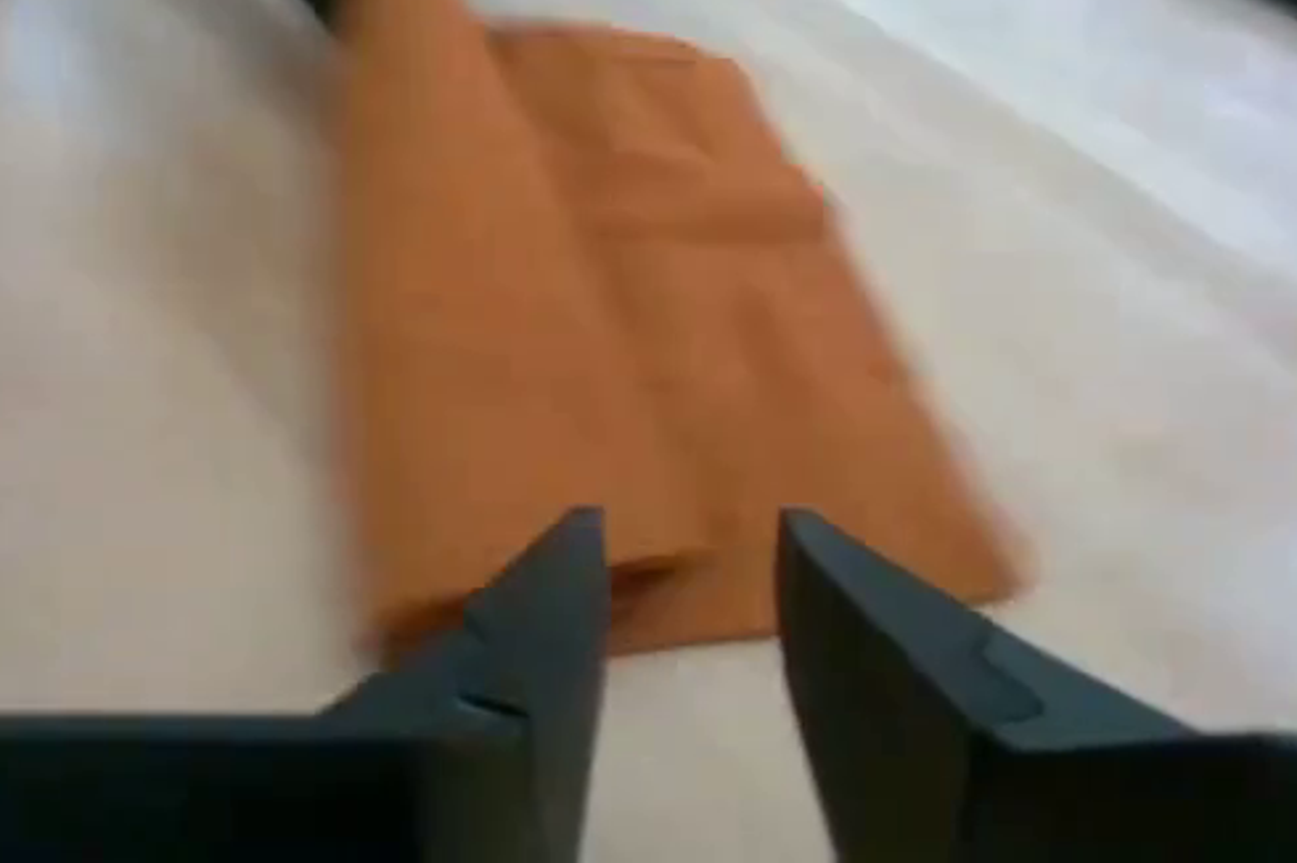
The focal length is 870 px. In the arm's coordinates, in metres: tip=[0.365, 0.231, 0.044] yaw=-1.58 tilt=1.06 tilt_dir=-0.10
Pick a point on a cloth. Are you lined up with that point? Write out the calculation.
Cloth: at (615, 350)
Going straight down, the gripper lands at: (616, 712)
Gap right in the image: about -0.001 m
Gap up in the image: about 0.084 m
Image right, in the arm's axes = (cos(yaw), sin(yaw)) = (cos(-1.58), sin(-1.58)) = (-0.009, -1.000)
Image up, in the arm's axes = (-sin(yaw), cos(yaw)) = (1.000, -0.009)
Move = gap right * image right + gap up * image up = -0.001 * (-0.009, -1.000) + 0.084 * (1.000, -0.009) = (0.084, 0.000) m
Target = tip + move = (0.365, 0.231) + (0.084, 0.000) = (0.449, 0.231) m
Length of the move = sqrt(0.084^2 + 0.000^2) = 0.084 m
Lined up (within 0.02 m)? 0.084 >= 0.02, so no
